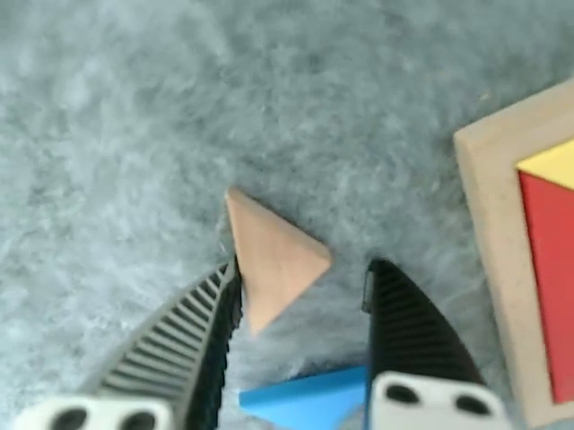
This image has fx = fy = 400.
distance the plain wood triangle near (273, 260) to the spot at (519, 299) - 73 mm
distance from camera to the light blue triangle near (309, 394) - 133 mm
the plain wood triangle near (273, 260) camera distance - 109 mm
